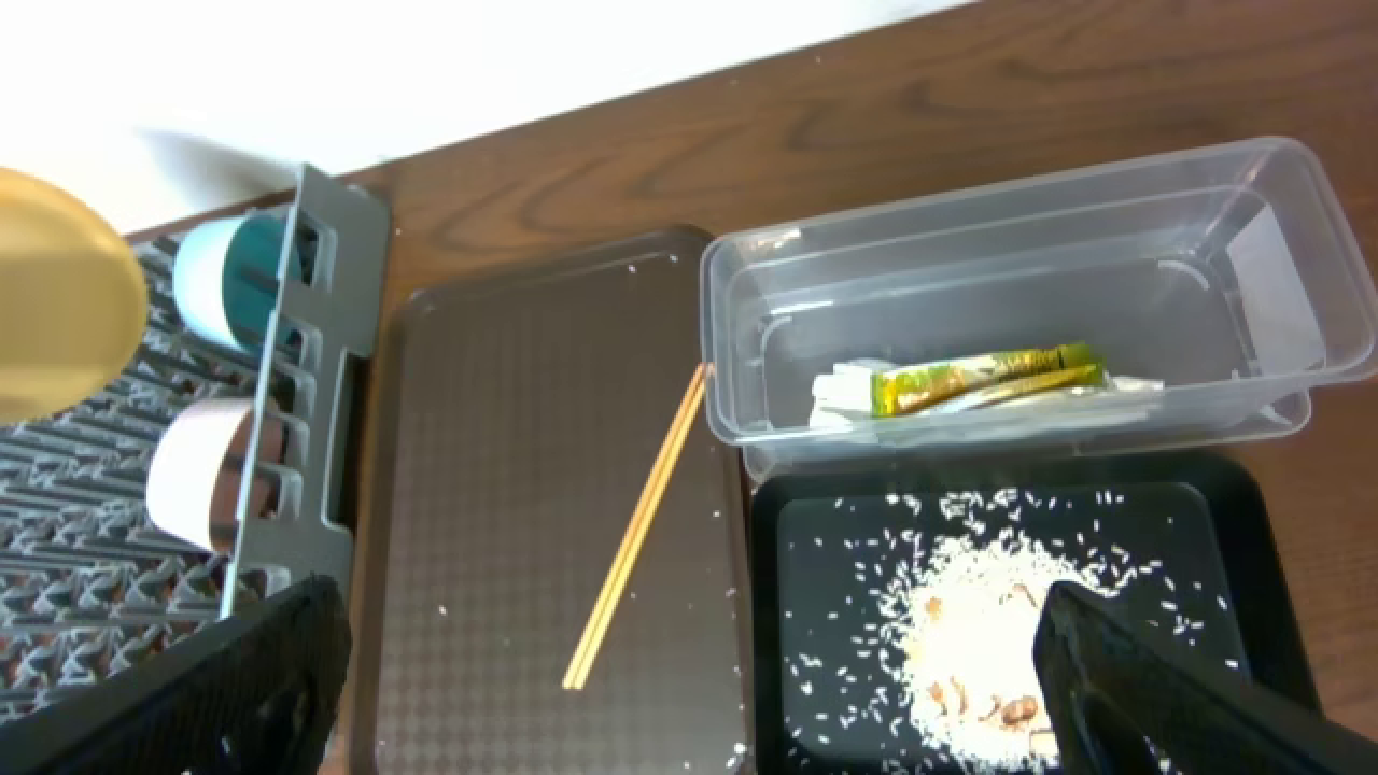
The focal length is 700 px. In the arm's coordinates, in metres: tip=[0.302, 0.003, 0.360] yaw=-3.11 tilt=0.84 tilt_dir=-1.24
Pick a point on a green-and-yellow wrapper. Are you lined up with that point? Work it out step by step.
Green-and-yellow wrapper: pixel (911, 388)
Going straight down, the gripper lands at: (872, 652)
Gap right in the image ≈ 0.040 m
Gap up in the image ≈ 0.151 m
Image right, in the arm's axes = (cos(yaw), sin(yaw)) = (cos(-3.11), sin(-3.11)) = (-1.000, -0.032)
Image up, in the arm's axes = (-sin(yaw), cos(yaw)) = (0.032, -1.000)
Move = gap right × image right + gap up × image up = 0.040 × (-1.000, -0.032) + 0.151 × (0.032, -1.000) = (-0.035, -0.152) m
Target = tip + move = (0.302, 0.003) + (-0.035, -0.152) = (0.267, -0.149) m
Length of the move = √((-0.035)² + (-0.152)²) = 0.156 m
Lined up (within 0.02 m)? 0.156 ≥ 0.02, so no
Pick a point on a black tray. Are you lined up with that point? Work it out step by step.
Black tray: pixel (1213, 547)
Going straight down, the gripper lands at: (872, 652)
Gap right in the image ≈ 0.189 m
Gap up in the image ≈ 0.054 m
Image right, in the arm's axes = (cos(yaw), sin(yaw)) = (cos(-3.11), sin(-3.11)) = (-1.000, -0.032)
Image up, in the arm's axes = (-sin(yaw), cos(yaw)) = (0.032, -1.000)
Move = gap right × image right + gap up × image up = 0.189 × (-1.000, -0.032) + 0.054 × (0.032, -1.000) = (-0.187, -0.060) m
Target = tip + move = (0.302, 0.003) + (-0.187, -0.060) = (0.115, -0.057) m
Length of the move = √((-0.187)² + (-0.060)²) = 0.196 m
Lined up (within 0.02 m)? 0.196 ≥ 0.02, so no
